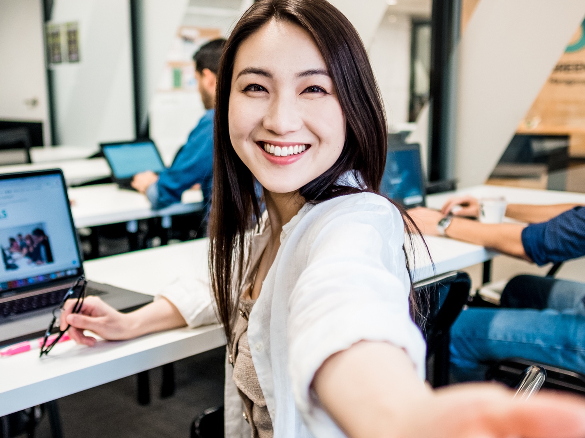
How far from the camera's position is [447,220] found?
2.29 meters

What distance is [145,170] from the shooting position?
3414 millimetres

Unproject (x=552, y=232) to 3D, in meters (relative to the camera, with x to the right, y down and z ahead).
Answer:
(0.73, 0.04, 1.96)

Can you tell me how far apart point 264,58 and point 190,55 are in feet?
13.5

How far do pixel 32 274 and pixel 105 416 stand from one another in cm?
126

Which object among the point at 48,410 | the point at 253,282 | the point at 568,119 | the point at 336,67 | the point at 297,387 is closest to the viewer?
the point at 297,387

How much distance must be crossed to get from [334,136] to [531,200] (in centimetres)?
230

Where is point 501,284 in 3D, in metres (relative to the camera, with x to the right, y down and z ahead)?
(0.86, 0.27, 2.85)

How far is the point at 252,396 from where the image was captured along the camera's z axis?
975 millimetres

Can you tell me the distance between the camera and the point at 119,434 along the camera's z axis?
2454mm

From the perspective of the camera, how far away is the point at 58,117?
5998 mm

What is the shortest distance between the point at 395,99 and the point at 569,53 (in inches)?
38.4

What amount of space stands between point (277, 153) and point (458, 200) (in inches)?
63.4

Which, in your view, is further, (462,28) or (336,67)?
(462,28)

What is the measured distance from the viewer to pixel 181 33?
483 centimetres

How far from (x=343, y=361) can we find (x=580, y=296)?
1988 mm

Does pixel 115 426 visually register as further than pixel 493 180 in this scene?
No

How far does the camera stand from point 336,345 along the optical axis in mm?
536

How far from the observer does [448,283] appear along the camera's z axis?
1275 mm

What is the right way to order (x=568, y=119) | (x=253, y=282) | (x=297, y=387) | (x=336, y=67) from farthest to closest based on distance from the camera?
(x=568, y=119)
(x=253, y=282)
(x=336, y=67)
(x=297, y=387)

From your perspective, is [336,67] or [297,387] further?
[336,67]

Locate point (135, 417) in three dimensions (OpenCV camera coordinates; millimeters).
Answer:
(-614, 777, 2599)

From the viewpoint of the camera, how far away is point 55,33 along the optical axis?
570 cm
